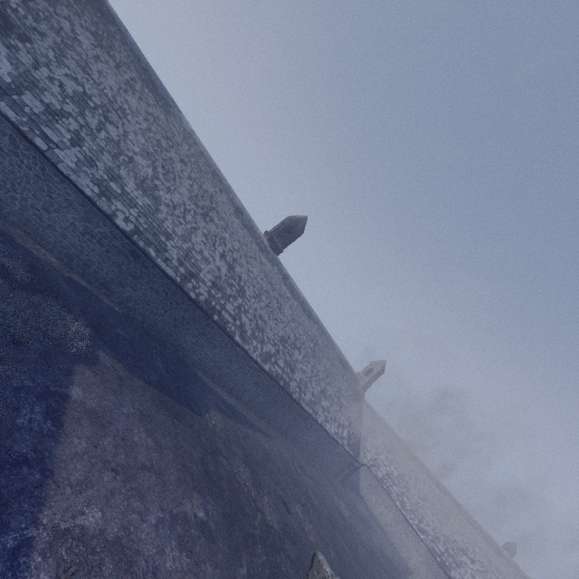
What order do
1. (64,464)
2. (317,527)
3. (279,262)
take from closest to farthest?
1. (64,464)
2. (317,527)
3. (279,262)

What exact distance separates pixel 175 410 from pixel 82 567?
22.4ft

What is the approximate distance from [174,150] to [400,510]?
42883 mm

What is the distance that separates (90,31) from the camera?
1327cm

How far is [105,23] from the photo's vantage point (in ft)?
46.3

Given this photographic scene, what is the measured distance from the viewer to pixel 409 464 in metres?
40.9

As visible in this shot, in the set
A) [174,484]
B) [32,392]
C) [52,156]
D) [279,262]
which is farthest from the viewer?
[279,262]

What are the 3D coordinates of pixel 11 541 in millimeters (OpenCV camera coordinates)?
(-4504, 4080, 4688)

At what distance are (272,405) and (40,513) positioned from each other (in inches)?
695

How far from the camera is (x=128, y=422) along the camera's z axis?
9070 millimetres

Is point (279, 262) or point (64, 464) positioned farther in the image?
point (279, 262)

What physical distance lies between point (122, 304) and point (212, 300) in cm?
452

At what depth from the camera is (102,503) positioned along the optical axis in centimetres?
647

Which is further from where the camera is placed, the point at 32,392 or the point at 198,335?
the point at 198,335

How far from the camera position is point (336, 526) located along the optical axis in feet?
63.9

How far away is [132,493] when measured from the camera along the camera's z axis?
24.1 feet

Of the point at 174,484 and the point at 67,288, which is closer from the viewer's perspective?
the point at 174,484

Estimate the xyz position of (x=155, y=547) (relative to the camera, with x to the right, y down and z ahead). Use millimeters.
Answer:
(-3163, 6082, 6816)

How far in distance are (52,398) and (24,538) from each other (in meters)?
3.20

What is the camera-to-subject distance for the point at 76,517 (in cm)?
580

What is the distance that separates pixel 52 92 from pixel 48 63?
121cm

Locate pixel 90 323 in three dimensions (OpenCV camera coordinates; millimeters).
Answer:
(-7674, 1311, 11188)

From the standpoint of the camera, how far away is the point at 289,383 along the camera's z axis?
22.4 m
